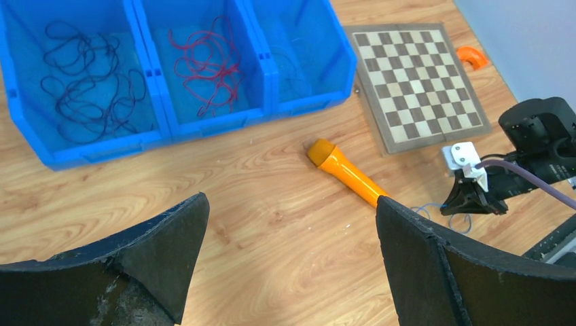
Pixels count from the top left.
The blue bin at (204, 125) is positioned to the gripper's left.
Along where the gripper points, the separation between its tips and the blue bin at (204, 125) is 23.4 cm.
